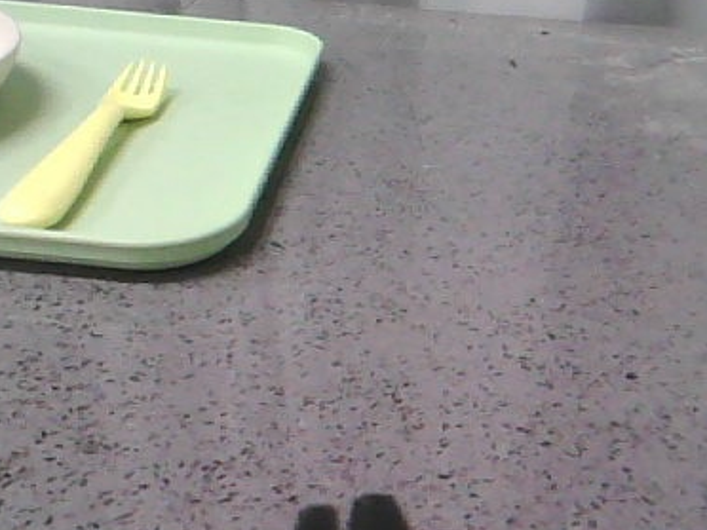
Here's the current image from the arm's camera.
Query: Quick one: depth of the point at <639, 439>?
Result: Looks like 9.3 inches.
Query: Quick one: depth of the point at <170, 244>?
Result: Looks like 11.3 inches.
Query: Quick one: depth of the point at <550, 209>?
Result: Looks like 14.1 inches.
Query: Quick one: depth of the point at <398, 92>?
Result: Looks like 18.8 inches.
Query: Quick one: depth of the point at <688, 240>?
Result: Looks like 13.4 inches.
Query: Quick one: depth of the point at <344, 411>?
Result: Looks like 9.5 inches.
